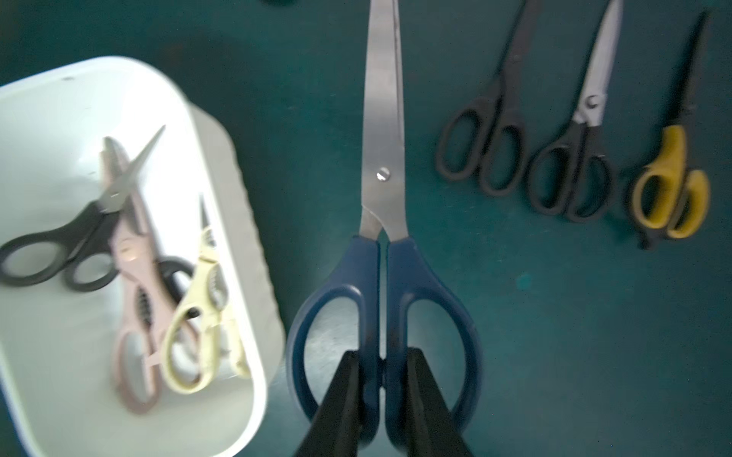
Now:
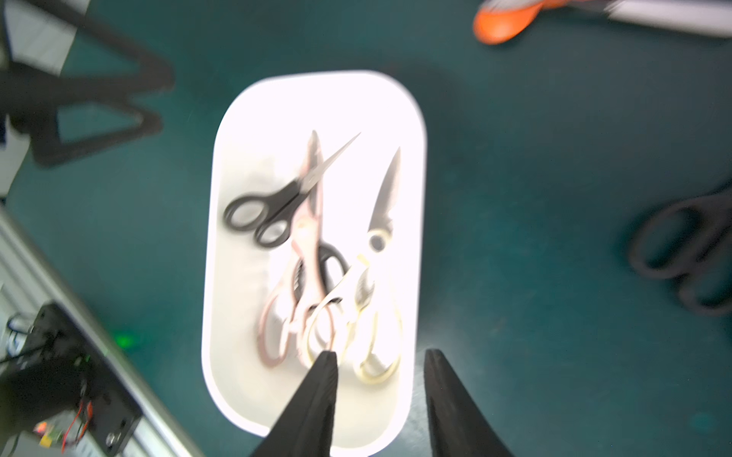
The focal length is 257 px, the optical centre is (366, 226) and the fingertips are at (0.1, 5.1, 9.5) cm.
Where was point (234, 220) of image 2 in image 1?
[12, 271]
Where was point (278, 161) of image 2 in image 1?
[76, 184]
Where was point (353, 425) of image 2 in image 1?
[230, 429]
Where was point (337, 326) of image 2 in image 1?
[204, 337]
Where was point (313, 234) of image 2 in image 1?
[145, 253]
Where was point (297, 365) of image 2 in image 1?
[172, 395]
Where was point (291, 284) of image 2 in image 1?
[137, 316]
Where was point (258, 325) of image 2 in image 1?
[113, 375]
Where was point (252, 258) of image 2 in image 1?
[78, 305]
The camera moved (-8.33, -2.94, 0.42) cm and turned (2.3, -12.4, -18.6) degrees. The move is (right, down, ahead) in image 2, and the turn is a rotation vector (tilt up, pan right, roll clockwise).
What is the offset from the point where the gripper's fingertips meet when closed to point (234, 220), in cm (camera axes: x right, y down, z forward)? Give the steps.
Same point in image 1: (12, 271)
Lens distortion: small
Corrected for the turn = (12, 271) rotated by (-2.3, 12.4, 18.6) degrees = (139, 188)
Disparity in x = 139 - 234 = -95 px
Pixels from centre = 139 - 366 = -227 px
Depth = (focal length * move right - pixels from centre * move ahead) / disparity = (257 * (-8.33) - (-227) * 0.42) / (-95) = (-2140.81 - (-95.34)) / (-95) = -2045.47 / (-95) = 21.5 cm
Right of the camera = (x - centre x) * depth / focal length = (234 - 366) * 21.5 / 257 = -11.0 cm
Down from the camera = (y - centre y) * depth / focal length = (220 - 226) * 21.5 / 257 = -0.5 cm
From the fingertips = (right, down, depth) - fingertips = (-11.0, -0.5, 21.5) - (0.1, 5.1, 9.5) = (-11.1, -5.6, 12.0) cm
Is that point where the fingertips would close? no
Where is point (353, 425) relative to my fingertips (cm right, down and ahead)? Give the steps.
Same point in image 1: (230, 429)
Lens distortion: small
Corrected for the turn = (230, 429) rotated by (-2.3, 12.4, 18.6) degrees = (239, 381)
Disparity in x = 239 - 353 = -114 px
Pixels from centre = 239 - 366 = -127 px
Depth = (focal length * move right - pixels from centre * move ahead) / disparity = (257 * (-8.33) - (-127) * 0.42) / (-114) = (-2140.81 - (-53.34)) / (-114) = -2087.47 / (-114) = 18.3 cm
Right of the camera: about -0.9 cm
Down from the camera: about 13.3 cm
From the fingertips = (right, down, depth) - fingertips = (-0.9, 13.3, 18.3) - (0.1, 5.1, 9.5) = (-1.0, 8.2, 8.8) cm
Is that point where the fingertips would close? no
